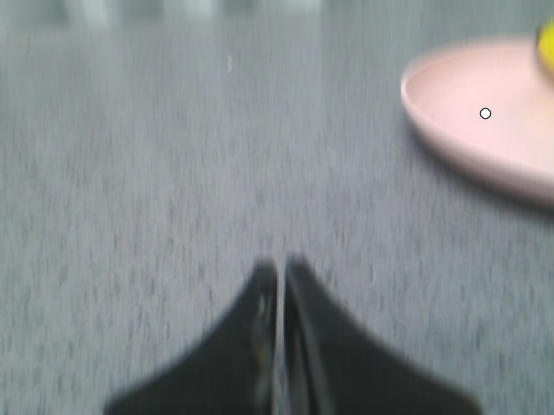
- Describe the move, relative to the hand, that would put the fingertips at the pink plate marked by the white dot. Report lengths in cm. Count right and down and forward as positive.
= [+13.9, -2.0, +18.2]
